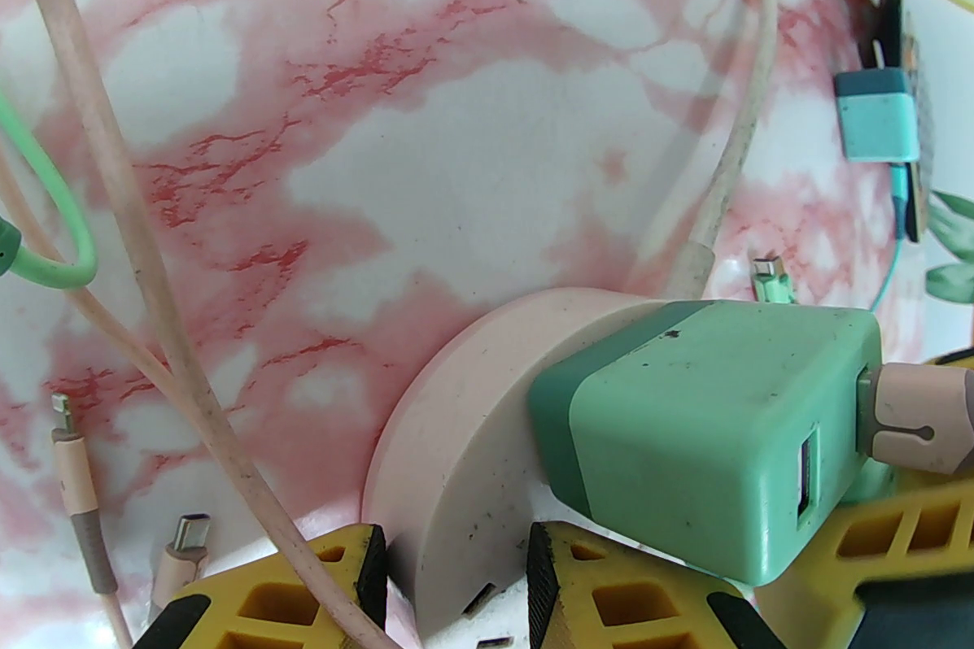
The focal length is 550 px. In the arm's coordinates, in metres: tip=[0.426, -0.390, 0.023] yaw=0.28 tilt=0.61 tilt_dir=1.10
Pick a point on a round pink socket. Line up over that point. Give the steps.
Round pink socket: at (453, 442)
Going straight down, the gripper lands at: (424, 528)
Error right in the image ~ 0.002 m
Error up in the image ~ 0.019 m
Image right, in the arm's axes = (cos(yaw), sin(yaw)) = (cos(0.28), sin(0.28)) = (0.961, 0.276)
Image up, in the arm's axes = (-sin(yaw), cos(yaw)) = (-0.276, 0.961)
Move = error right * image right + error up * image up = 0.002 * (0.961, 0.276) + 0.019 * (-0.276, 0.961) = (-0.003, 0.019) m
Target = tip + move = (0.426, -0.390) + (-0.003, 0.019) = (0.423, -0.371) m
Length of the move = sqrt((-0.003)**2 + 0.019**2) = 0.019 m
Lined up already (within 0.02 m)? 0.019 < 0.02, so yes
